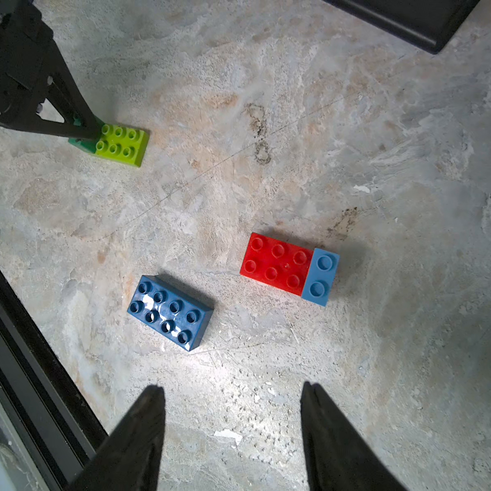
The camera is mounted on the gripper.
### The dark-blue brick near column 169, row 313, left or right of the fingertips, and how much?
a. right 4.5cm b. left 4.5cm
b

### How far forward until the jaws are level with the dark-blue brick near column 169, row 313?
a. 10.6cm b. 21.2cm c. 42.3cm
a

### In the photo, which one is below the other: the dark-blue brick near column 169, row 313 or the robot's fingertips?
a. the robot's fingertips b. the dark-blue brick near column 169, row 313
a

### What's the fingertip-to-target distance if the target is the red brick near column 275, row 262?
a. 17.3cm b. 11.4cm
b

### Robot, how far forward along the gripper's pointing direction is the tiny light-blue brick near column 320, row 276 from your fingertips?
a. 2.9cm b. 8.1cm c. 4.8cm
b

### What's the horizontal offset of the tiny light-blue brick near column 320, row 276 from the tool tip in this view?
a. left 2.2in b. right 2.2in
b

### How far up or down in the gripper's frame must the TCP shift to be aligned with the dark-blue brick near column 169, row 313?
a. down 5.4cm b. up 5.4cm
a

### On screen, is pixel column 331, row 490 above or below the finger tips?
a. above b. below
b

